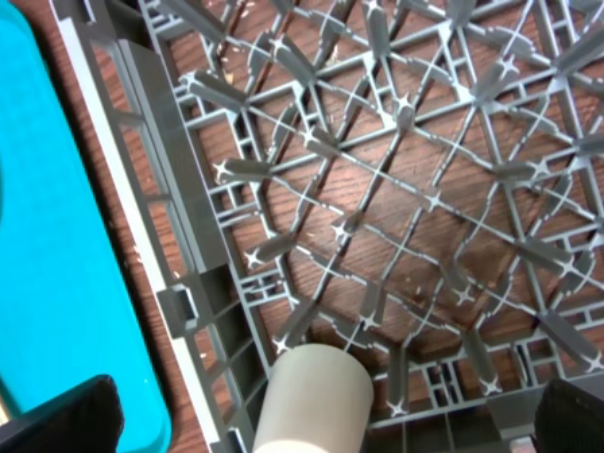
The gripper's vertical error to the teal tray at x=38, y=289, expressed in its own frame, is 12 centimetres down.
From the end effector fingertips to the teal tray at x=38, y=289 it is 38 centimetres.
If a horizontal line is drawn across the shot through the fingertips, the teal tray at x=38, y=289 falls above it.
